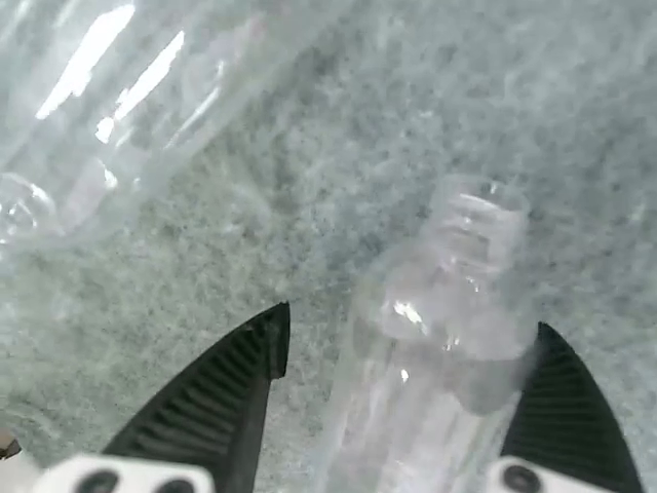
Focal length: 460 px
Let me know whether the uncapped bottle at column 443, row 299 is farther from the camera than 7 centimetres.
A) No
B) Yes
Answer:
B)
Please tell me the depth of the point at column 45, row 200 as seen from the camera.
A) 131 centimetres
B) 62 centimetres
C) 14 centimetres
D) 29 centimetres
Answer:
C)
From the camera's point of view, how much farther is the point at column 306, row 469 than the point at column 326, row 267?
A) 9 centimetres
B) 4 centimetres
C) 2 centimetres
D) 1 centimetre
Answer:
B)
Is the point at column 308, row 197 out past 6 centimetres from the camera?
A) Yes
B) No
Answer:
A)
